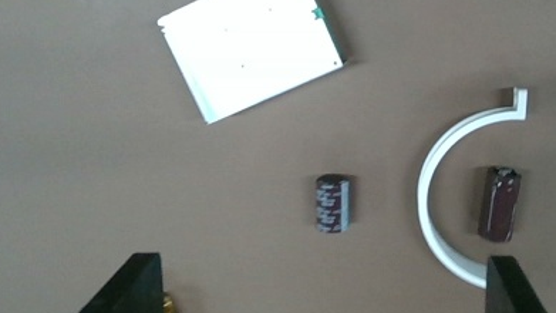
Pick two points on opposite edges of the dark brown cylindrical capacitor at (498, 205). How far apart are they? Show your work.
True size ≈ 6.7 cm
Endpoints: (493, 241), (505, 166)
Size in the image = √((505 - 493)² + (241 - 166)²) = 76 px
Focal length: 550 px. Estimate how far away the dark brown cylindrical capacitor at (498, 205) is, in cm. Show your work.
Depth = focal length · true size / size in the image = 550 · 6.7 / 76 = 48.5 cm
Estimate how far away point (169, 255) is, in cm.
54.2
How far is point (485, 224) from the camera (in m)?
0.486
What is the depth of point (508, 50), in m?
0.481
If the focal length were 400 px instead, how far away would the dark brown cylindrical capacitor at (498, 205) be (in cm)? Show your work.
Depth = focal length · true size / size in the image = 400 · 6.7 / 76 = 35.3 cm
